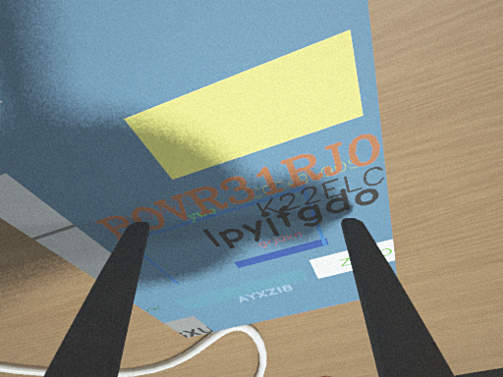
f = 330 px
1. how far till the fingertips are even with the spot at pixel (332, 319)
1.8 cm
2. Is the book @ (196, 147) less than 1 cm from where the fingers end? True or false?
false
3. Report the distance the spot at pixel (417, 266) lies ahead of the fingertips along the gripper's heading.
2.0 cm
